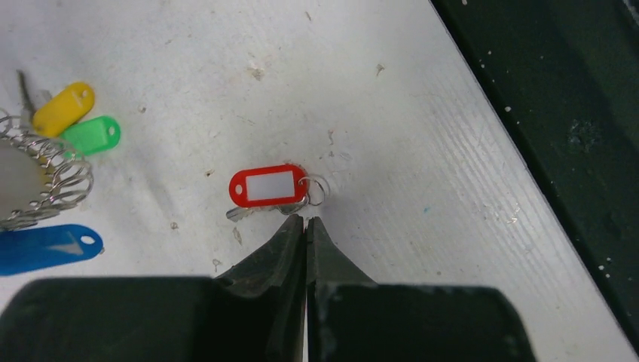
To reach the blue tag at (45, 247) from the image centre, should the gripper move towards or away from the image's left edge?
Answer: Towards
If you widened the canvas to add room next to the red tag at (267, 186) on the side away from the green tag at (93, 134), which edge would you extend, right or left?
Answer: Right
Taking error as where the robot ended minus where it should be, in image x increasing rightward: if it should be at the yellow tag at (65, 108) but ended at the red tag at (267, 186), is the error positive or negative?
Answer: Positive
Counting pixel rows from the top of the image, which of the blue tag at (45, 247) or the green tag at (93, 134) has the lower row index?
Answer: The green tag
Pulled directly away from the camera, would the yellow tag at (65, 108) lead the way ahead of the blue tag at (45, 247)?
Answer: Yes
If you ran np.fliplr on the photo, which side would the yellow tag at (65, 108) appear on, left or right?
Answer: Right
